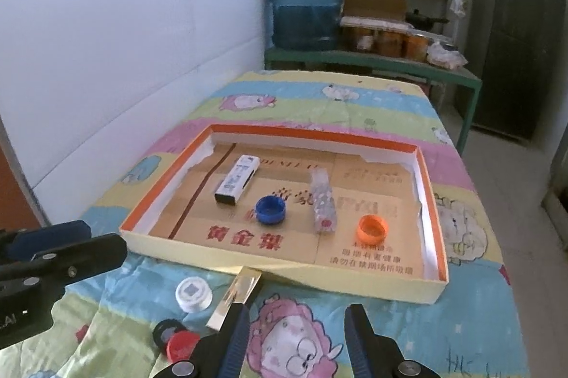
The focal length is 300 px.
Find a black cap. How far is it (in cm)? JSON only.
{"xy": [167, 329], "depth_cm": 20.4}
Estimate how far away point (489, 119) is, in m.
1.668
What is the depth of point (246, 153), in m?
0.396
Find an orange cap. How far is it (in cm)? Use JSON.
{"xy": [372, 228], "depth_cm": 29.0}
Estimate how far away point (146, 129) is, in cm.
42.1
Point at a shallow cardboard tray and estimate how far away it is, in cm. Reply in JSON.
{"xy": [431, 289], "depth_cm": 21.9}
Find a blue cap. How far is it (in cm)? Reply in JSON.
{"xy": [270, 210], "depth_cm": 30.6}
